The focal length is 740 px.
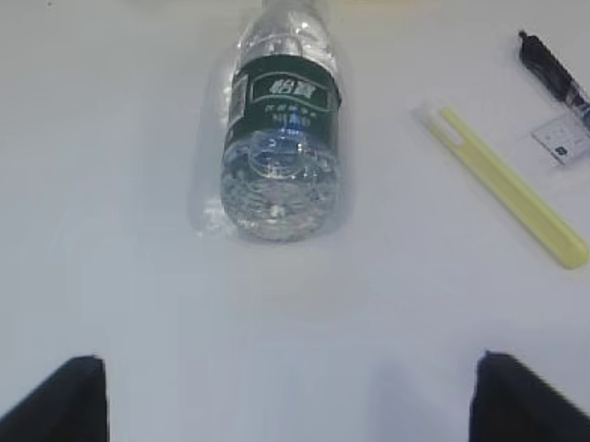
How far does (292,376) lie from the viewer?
35.2cm

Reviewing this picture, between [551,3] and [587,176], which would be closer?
[587,176]

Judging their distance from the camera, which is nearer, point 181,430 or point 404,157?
point 181,430

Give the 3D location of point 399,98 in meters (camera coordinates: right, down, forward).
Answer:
(0.064, -0.075, 0.453)

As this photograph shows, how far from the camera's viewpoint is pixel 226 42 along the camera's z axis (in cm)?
48.2

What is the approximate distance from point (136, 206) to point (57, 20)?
0.169m

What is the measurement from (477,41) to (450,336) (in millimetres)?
213

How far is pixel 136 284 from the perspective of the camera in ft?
1.247

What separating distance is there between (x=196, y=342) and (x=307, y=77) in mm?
147

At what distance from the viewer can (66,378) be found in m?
0.107

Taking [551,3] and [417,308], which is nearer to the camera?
[417,308]

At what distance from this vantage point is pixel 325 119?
0.379 m

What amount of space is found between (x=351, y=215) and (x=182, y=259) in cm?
9.4

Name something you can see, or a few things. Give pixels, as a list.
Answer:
- water bottle (279, 122)

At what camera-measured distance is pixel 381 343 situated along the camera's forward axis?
0.361 m

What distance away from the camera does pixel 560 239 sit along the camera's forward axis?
38.6 centimetres

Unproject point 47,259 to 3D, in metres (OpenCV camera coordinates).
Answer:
(-0.131, 0.020, 0.388)

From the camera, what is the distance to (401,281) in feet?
1.249
